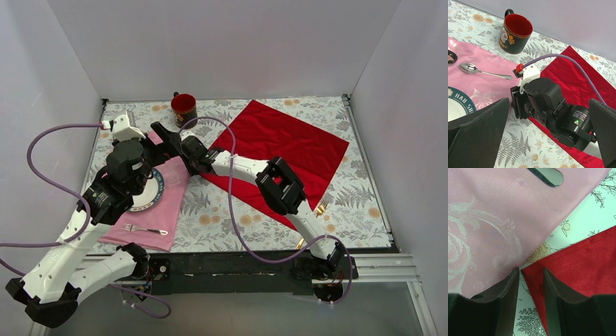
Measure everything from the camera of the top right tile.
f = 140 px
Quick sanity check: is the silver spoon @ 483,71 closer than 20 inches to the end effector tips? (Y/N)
Y

